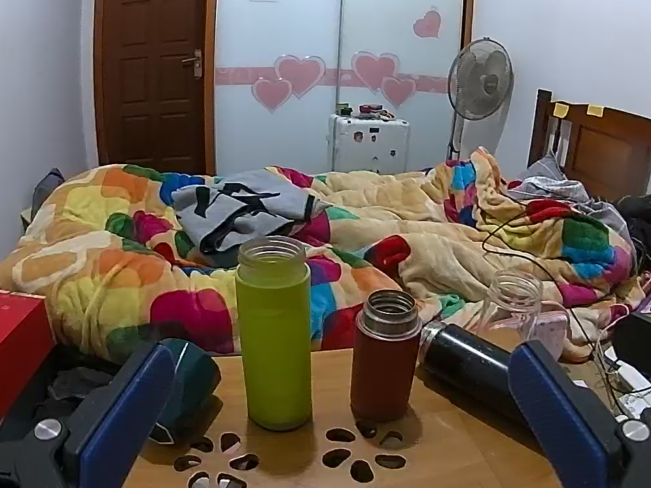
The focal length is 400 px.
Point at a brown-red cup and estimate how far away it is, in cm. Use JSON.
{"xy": [385, 355], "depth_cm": 33.6}
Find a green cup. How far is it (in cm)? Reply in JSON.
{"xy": [275, 334], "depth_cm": 31.5}
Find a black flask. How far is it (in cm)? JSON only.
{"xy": [466, 367], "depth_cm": 38.8}
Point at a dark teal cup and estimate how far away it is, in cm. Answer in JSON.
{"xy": [188, 383], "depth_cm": 33.0}
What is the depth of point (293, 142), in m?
2.303
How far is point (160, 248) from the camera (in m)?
0.908
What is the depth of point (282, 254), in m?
0.312
